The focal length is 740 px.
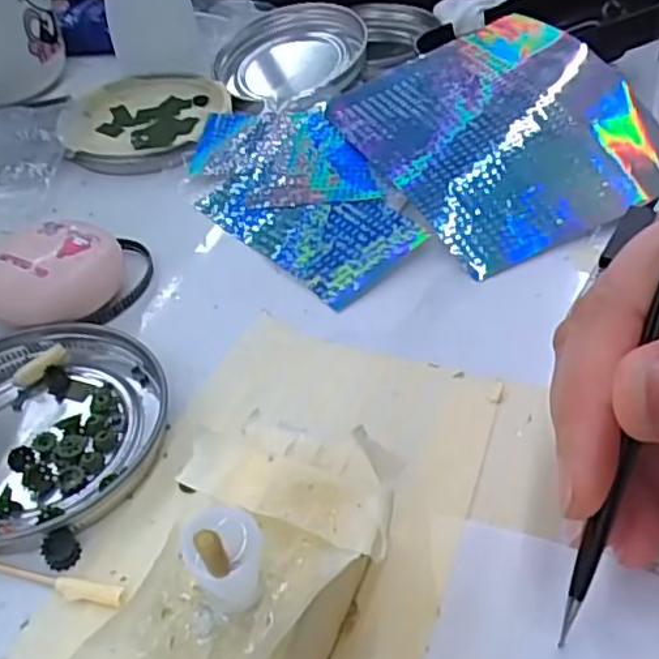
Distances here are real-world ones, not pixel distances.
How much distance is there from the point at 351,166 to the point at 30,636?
0.655 ft

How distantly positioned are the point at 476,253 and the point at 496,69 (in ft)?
0.320

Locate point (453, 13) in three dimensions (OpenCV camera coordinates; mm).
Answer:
(66, -168, 395)

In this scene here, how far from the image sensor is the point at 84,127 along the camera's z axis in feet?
1.172

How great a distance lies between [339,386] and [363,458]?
0.063 meters

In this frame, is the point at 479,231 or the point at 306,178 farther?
the point at 306,178

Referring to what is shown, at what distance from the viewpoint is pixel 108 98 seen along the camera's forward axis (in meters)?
0.371

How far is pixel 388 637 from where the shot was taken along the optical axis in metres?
0.166

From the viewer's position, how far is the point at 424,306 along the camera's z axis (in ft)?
0.821

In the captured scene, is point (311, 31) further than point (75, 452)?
Yes

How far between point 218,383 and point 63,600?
7.7cm

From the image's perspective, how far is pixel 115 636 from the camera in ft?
0.445

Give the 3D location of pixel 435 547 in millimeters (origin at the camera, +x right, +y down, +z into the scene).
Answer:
(26, 54, 183)

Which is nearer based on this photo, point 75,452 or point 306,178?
point 75,452

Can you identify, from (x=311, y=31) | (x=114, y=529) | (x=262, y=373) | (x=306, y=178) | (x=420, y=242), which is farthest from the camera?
(x=311, y=31)

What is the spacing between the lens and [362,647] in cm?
16.5

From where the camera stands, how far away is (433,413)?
0.216 metres

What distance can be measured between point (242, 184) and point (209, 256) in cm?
4.1

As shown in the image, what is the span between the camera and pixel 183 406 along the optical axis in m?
0.223

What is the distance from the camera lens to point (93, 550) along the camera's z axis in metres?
0.190

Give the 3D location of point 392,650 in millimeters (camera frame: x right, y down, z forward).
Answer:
(14, 72, 164)

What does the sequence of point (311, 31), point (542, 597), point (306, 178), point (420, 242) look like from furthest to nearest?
point (311, 31) → point (306, 178) → point (420, 242) → point (542, 597)

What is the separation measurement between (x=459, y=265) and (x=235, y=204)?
0.097m
